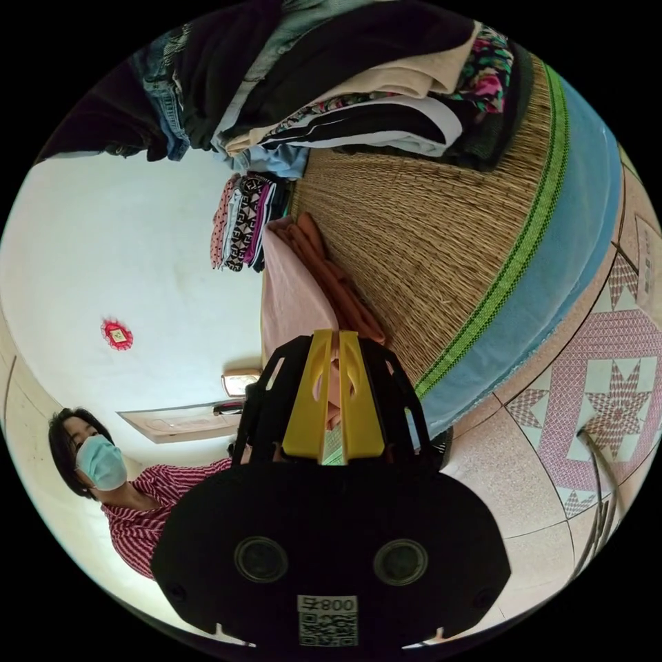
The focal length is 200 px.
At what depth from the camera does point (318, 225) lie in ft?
1.552

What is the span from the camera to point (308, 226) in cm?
47.6

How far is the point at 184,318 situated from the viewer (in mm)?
1297

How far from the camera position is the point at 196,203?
815mm

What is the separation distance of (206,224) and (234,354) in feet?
4.098

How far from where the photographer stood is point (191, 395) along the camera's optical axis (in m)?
1.989

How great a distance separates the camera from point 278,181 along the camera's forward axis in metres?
0.560

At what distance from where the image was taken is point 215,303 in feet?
4.437

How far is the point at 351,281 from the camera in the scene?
1.259ft

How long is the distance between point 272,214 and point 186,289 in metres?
0.992

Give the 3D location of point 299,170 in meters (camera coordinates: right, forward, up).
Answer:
(-0.113, 0.504, 0.558)

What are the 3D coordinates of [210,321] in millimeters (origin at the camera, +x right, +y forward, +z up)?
(-1026, 1439, 137)

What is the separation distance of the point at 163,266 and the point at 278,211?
0.978 metres

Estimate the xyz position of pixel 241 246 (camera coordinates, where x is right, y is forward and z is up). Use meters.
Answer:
(-0.367, 0.680, 0.365)

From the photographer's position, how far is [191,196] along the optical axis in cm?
77.1

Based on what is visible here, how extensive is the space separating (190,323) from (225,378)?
75.2 cm
